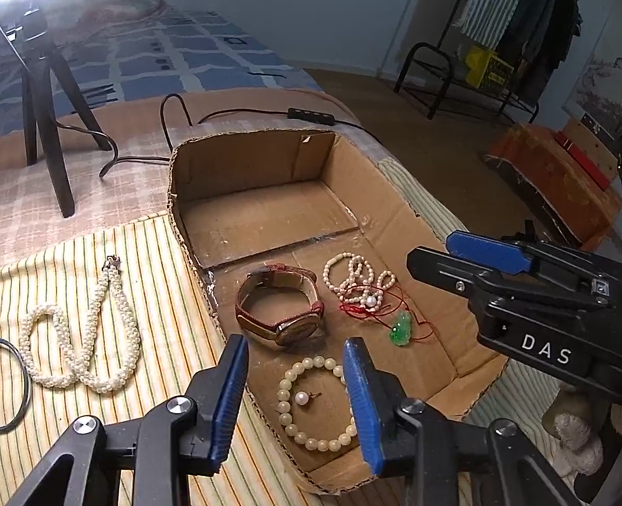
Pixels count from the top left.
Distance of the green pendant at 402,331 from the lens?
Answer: Approximately 23 centimetres.
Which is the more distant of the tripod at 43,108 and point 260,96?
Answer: Point 260,96.
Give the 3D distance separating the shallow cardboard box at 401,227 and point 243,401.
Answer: Approximately 18 centimetres.
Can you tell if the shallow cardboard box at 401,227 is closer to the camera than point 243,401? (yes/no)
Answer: No.
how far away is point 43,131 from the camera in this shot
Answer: Approximately 20 centimetres.
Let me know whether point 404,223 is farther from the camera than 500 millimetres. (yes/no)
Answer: No.
